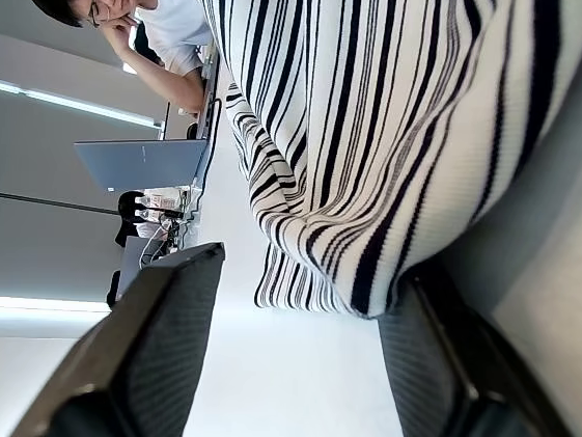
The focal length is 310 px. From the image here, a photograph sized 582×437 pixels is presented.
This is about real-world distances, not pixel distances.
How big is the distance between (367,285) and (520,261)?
0.105ft

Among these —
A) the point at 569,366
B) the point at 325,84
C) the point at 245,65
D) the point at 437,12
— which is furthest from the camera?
the point at 245,65

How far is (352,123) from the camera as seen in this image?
109 mm

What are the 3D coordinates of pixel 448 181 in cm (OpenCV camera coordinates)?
(3.1, -0.7, 6.1)

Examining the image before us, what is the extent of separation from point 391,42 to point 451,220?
6.3 centimetres

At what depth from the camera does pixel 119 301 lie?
64 millimetres

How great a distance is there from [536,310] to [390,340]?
30 millimetres

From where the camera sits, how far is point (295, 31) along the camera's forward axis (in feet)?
0.471

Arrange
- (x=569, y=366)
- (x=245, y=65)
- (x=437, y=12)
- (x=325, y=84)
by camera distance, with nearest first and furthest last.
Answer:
1. (x=569, y=366)
2. (x=437, y=12)
3. (x=325, y=84)
4. (x=245, y=65)

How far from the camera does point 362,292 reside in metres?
0.067

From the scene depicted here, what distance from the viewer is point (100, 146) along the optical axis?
67.4 cm

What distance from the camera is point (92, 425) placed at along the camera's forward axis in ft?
0.167

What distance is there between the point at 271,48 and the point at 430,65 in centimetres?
9.4

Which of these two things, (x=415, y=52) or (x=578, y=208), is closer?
(x=578, y=208)

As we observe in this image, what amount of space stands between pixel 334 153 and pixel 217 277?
61mm

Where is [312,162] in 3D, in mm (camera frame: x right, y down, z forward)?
(9, -22, 125)

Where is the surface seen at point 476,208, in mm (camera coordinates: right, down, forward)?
(38, -2, 62)

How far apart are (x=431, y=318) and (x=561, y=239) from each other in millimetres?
30

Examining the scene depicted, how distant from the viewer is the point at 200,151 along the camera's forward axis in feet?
2.524

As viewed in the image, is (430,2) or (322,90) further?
(322,90)

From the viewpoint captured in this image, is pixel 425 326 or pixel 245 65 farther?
pixel 245 65

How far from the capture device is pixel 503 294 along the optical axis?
0.065 meters

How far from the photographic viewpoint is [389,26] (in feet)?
0.321
